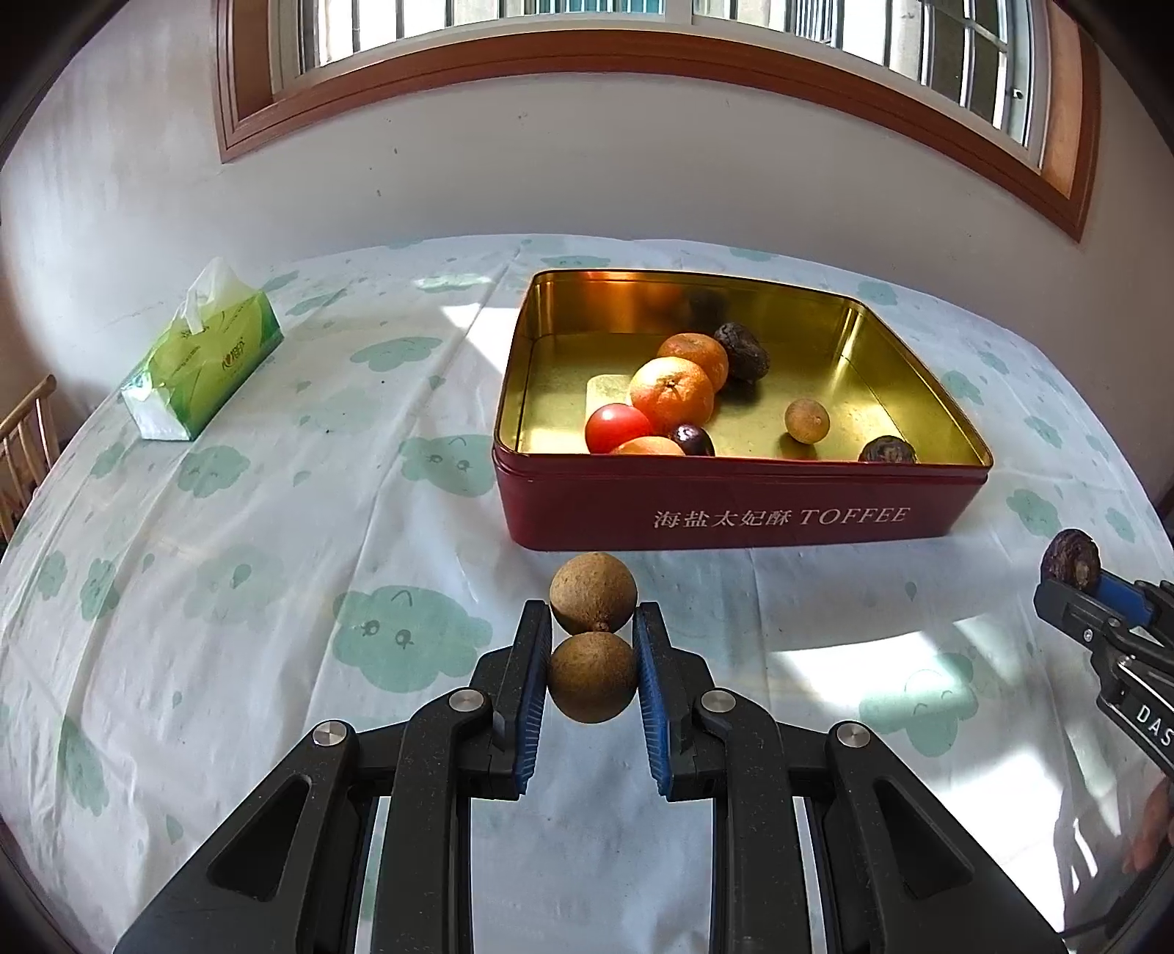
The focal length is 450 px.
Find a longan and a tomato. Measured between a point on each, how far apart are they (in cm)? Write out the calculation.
Longan: pixel (808, 420), depth ≈ 21.5 cm
Tomato: pixel (617, 428), depth ≈ 19.7 cm
Difference across the image ≈ 10.3 cm
Depth difference = 21.5 - 19.7 = 1.8 cm
Distance = √(difference across the image² + depth difference²) = √(10.3² + 1.8²) = 10.5 cm
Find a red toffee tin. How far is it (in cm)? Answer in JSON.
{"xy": [734, 514], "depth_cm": 16.8}
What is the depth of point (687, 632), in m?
0.160
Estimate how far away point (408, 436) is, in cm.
22.8
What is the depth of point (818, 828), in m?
0.055
